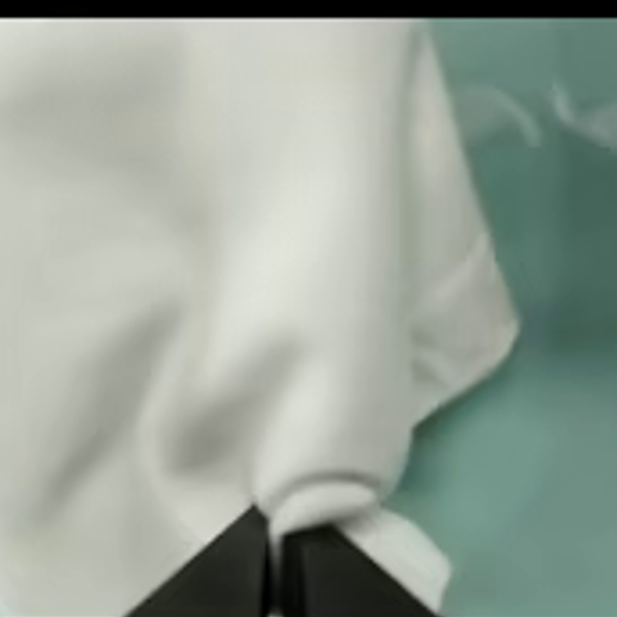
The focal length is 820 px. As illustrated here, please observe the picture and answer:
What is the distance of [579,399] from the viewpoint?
0.161 meters

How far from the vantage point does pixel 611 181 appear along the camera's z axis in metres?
0.148

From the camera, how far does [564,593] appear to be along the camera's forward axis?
17.4cm

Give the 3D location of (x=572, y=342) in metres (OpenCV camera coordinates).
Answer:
(0.050, 0.007, 0.159)

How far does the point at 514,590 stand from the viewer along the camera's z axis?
7.03 inches

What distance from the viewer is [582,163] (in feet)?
0.490

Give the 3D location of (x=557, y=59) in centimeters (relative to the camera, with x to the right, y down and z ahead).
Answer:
(4.2, -4.2, 14.6)

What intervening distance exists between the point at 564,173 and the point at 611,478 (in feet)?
0.197

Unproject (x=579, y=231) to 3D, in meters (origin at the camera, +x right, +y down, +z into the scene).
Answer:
(0.049, -0.014, 0.153)

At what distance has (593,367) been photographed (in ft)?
0.520

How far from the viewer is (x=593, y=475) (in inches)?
6.46

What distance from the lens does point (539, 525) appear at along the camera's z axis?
0.172m

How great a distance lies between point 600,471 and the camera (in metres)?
0.163
